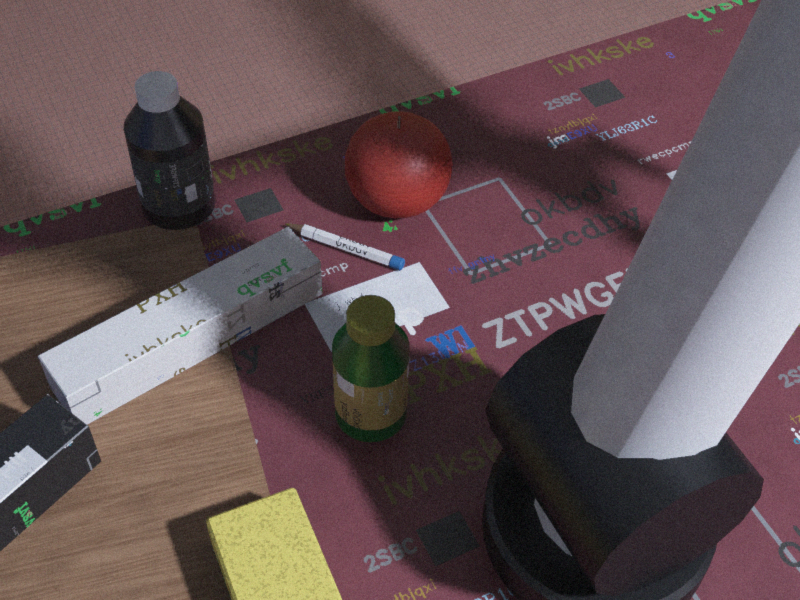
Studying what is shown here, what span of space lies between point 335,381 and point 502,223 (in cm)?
23.0

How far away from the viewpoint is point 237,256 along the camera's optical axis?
2.612 ft

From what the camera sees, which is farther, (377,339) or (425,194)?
(425,194)

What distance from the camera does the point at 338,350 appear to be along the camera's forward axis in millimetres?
694

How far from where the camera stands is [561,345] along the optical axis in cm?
61.7

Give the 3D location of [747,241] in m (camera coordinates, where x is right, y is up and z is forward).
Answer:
(0.147, 0.025, 0.470)

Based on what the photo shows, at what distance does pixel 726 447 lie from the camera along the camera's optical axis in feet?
1.921

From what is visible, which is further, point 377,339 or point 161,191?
point 161,191

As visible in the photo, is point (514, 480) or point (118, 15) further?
point (118, 15)

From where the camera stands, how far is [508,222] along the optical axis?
877 mm

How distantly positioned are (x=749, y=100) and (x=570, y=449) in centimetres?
22.3

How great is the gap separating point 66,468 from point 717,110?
0.455 m

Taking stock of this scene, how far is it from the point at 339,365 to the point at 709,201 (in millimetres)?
289

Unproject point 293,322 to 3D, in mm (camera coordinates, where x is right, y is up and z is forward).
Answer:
(-78, -16, 809)

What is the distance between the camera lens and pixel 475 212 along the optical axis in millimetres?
883

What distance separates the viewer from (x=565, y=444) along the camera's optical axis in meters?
0.596

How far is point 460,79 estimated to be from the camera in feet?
6.418
